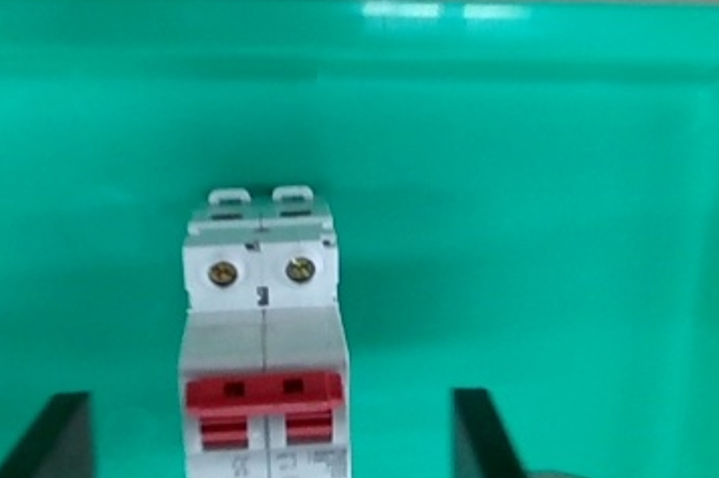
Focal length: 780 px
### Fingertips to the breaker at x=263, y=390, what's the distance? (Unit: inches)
0.3in

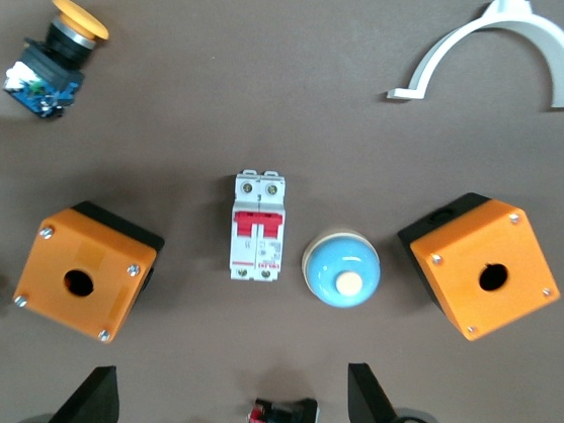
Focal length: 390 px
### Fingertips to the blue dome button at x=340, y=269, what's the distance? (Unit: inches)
6.2in

